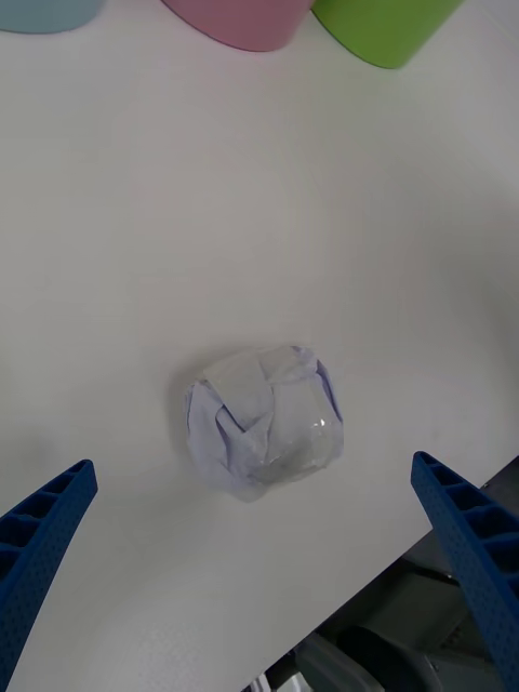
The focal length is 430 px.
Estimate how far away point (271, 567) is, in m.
0.24
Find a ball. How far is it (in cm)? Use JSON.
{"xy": [266, 418], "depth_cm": 18.5}
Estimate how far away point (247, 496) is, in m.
0.20
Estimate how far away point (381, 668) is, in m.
0.42
